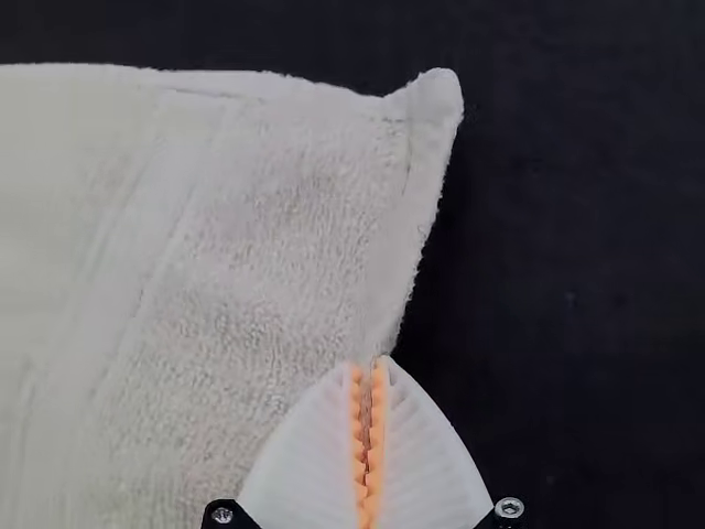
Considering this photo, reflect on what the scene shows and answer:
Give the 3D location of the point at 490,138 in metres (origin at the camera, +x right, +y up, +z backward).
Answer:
(0.034, 0.037, -0.155)

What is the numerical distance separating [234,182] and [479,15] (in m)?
0.094

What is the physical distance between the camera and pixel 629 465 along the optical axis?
0.117 meters

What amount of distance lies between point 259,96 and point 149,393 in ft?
0.295

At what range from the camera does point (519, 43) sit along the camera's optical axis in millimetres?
167

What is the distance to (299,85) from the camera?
17.0 centimetres

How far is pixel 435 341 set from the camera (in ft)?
0.445

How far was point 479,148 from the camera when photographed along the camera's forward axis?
0.505 ft

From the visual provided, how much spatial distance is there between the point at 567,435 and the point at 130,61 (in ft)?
0.597

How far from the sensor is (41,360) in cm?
14.7

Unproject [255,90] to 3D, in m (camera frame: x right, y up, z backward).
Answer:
(-0.031, 0.055, -0.170)

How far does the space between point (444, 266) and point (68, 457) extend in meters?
0.109

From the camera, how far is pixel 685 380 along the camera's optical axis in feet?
0.401

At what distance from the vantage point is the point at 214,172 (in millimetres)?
162

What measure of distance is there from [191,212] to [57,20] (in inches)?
5.63

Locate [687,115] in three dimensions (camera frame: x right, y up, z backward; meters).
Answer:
(0.098, 0.049, -0.150)

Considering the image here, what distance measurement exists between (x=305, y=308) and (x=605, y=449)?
3.07 inches

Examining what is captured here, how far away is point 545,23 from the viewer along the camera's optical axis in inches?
6.69

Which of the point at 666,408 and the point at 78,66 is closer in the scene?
the point at 666,408

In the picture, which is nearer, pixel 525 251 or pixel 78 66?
pixel 525 251
